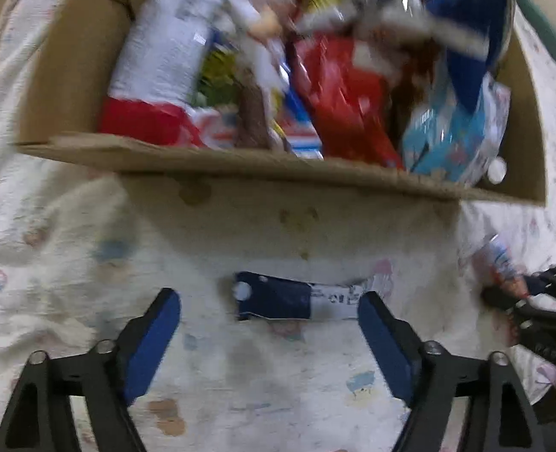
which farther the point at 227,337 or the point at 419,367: the point at 227,337
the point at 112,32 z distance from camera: 8.3 cm
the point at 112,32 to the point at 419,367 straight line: 18.6 cm
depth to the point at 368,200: 16.1 cm
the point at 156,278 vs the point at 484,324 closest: the point at 156,278
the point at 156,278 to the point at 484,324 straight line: 25.7 cm
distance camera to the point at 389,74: 12.4 cm
